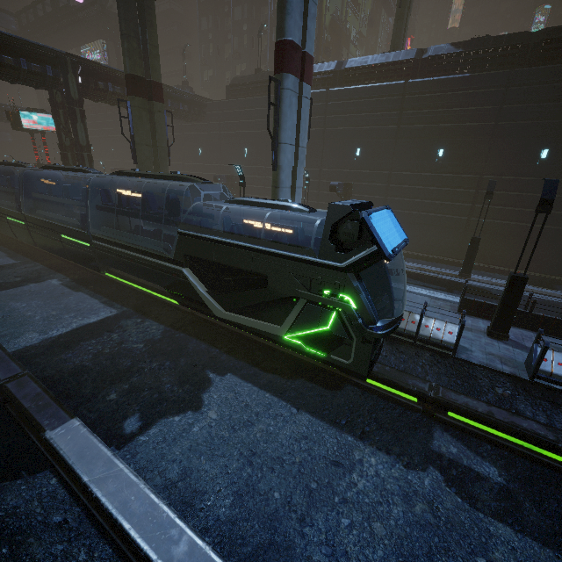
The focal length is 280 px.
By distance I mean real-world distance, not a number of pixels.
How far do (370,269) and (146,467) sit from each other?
814 centimetres

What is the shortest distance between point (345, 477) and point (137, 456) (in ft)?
16.2

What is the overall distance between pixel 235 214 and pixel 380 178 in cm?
1523

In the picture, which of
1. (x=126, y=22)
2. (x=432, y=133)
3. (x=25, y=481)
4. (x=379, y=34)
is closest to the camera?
(x=25, y=481)

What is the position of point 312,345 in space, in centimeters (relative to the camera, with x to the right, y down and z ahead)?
(99, 205, 895)

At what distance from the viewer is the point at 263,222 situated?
27.2 feet

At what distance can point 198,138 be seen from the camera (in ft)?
103

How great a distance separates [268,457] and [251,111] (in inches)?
1134

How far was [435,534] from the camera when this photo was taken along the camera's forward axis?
5.52 metres

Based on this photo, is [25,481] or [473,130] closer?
[25,481]

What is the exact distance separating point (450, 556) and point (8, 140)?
83.9 meters

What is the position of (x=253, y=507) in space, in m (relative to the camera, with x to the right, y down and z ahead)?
(-0.57, 4.67, 5.80)

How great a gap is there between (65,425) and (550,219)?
25816mm

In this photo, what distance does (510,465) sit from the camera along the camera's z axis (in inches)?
274

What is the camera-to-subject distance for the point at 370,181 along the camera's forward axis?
75.3 ft

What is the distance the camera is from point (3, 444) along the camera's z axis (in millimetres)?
6598

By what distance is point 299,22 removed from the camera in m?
11.0

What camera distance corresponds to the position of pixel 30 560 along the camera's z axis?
4473 mm

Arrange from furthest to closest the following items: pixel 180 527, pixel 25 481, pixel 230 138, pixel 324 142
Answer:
pixel 230 138 > pixel 324 142 > pixel 25 481 > pixel 180 527

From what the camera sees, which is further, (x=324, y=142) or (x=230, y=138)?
(x=230, y=138)

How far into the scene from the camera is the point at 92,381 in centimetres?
891

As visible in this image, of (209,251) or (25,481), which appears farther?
(209,251)

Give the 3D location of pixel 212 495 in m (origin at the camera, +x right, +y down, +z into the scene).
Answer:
(-1.46, 4.56, 5.97)
